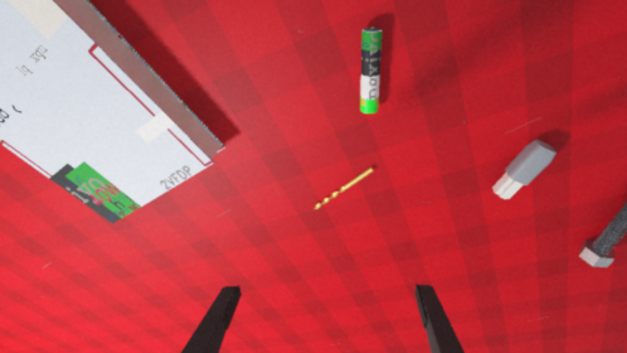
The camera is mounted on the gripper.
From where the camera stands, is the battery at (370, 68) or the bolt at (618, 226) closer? battery
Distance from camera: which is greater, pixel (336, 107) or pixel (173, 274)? pixel (173, 274)
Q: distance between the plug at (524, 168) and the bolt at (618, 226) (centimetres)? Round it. 9
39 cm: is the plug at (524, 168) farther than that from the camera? no
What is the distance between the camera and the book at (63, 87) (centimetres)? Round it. 20
